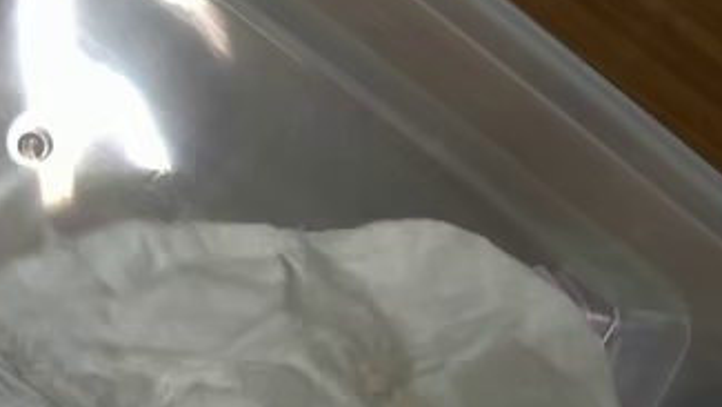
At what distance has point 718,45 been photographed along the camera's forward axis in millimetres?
291

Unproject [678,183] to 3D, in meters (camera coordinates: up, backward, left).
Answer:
(0.007, -0.285, -0.120)

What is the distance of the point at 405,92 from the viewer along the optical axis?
0.881ft

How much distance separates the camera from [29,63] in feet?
0.809

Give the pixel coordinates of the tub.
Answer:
(261, 30)

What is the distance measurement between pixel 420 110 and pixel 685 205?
0.109 metres

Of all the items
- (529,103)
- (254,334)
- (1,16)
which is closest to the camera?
(254,334)

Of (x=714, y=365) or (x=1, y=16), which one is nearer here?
(x=1, y=16)

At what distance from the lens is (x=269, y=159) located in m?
0.260

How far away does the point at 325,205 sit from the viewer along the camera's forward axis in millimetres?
262

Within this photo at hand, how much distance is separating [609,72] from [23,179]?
21.9 cm

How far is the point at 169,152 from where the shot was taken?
9.98 inches

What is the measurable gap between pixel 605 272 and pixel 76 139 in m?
0.198

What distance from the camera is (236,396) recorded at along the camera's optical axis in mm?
106

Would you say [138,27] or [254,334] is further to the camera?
[138,27]

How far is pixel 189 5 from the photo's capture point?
25.6 centimetres

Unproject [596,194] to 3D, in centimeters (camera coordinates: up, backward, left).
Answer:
(0.3, -27.8, -8.8)

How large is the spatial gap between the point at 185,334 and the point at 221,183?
0.489 ft
